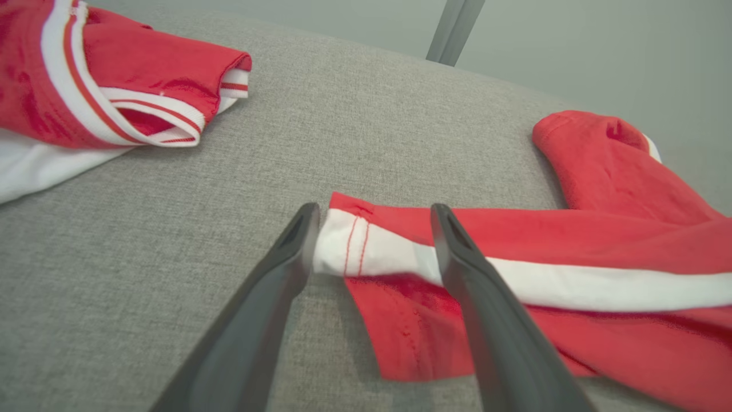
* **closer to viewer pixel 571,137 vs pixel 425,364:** Pixel 425,364.
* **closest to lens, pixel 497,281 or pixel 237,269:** Pixel 497,281.
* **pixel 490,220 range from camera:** 137 millimetres.
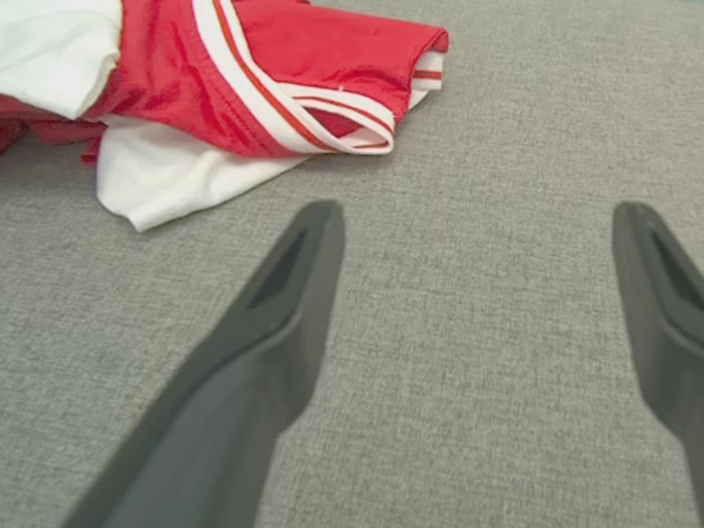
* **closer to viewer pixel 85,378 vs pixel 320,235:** Pixel 320,235.
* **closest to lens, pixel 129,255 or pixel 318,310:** Pixel 318,310.
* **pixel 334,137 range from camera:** 247 millimetres.
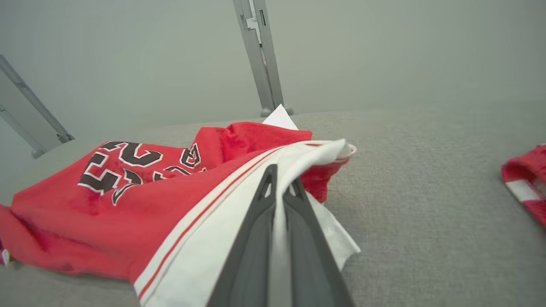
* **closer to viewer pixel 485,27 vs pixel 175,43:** Pixel 485,27.
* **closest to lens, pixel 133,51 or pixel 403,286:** Pixel 403,286.
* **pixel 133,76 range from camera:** 701 millimetres.
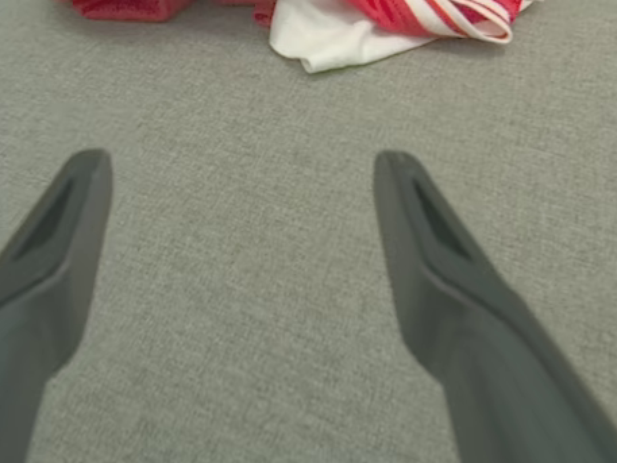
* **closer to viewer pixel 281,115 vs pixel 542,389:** Pixel 542,389.
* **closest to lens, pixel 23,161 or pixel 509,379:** Pixel 509,379.
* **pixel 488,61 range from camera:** 297 millimetres.
